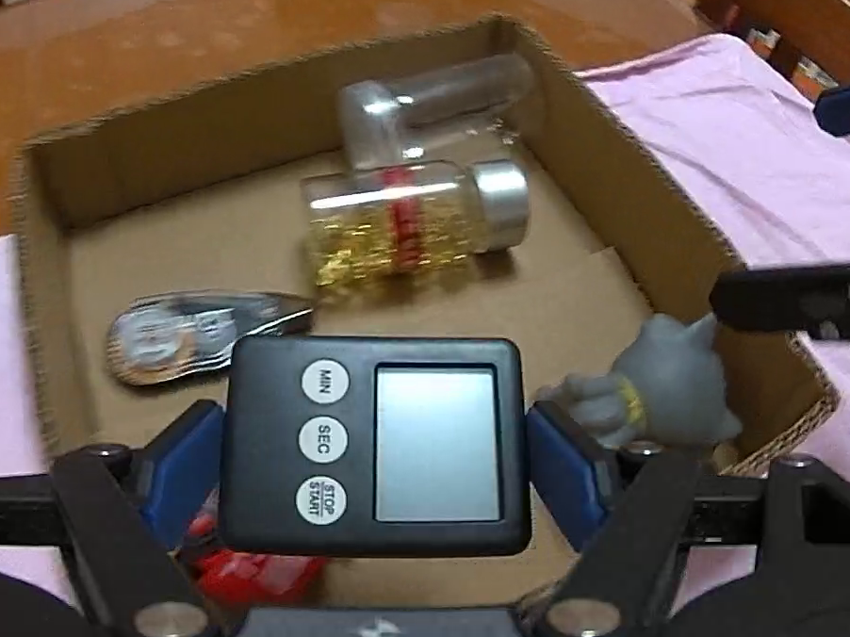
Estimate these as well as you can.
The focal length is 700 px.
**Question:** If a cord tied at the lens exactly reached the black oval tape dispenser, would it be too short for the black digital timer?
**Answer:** no

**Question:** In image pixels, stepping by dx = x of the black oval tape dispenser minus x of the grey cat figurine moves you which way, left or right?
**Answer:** left

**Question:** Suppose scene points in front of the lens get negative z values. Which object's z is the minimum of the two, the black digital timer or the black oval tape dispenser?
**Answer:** the black oval tape dispenser

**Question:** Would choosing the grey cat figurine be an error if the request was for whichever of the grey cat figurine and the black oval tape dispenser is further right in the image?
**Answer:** no

